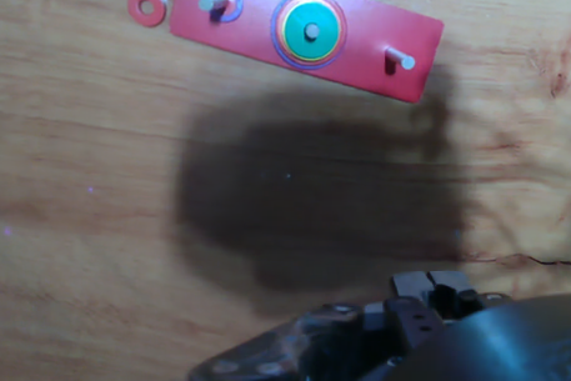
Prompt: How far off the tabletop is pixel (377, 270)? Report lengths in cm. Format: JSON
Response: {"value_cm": 0.0}

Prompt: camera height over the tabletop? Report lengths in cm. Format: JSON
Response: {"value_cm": 40.3}

